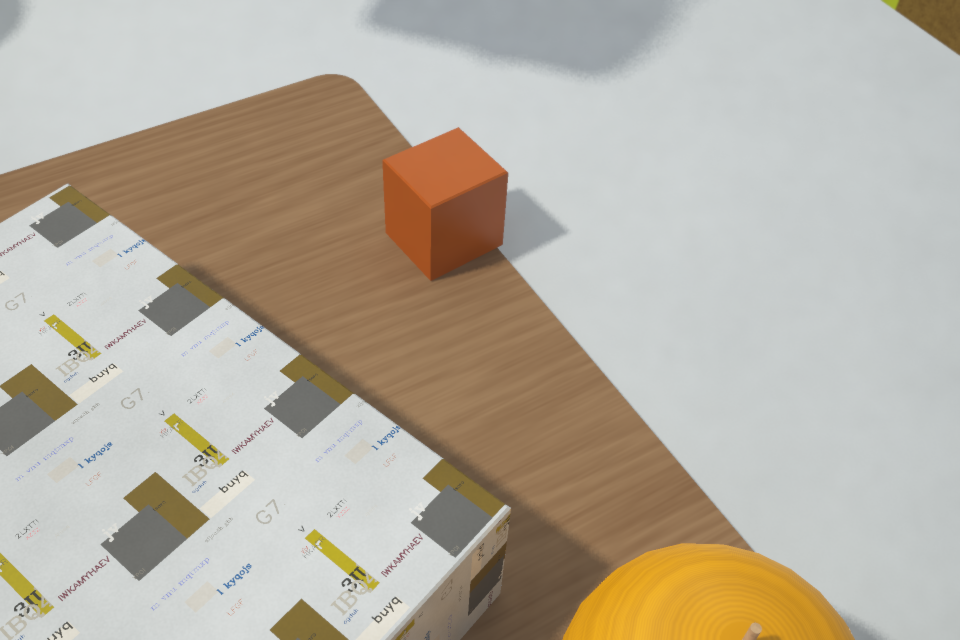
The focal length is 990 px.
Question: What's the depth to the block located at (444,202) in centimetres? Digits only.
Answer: 37.1

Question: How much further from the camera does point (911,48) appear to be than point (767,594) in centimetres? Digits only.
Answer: 28.6

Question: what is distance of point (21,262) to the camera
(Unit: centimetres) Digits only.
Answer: 32.3

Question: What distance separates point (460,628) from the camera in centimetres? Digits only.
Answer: 29.6

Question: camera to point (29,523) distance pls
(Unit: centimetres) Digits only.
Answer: 26.3

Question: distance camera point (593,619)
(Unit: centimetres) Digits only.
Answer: 24.8

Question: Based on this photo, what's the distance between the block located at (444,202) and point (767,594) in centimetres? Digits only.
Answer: 19.1

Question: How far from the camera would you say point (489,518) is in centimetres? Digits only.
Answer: 26.9

